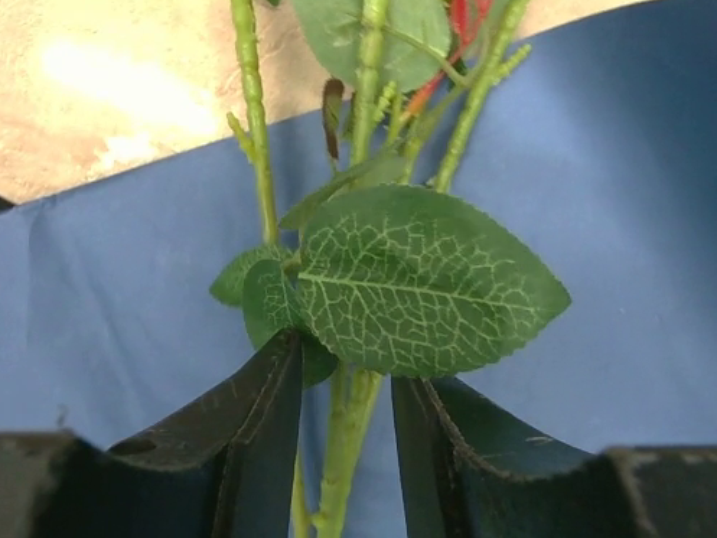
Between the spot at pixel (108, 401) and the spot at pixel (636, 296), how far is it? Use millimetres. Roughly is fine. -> approximately 181 millimeters
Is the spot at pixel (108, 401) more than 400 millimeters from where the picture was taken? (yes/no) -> no
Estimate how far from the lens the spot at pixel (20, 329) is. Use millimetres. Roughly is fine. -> approximately 180 millimeters
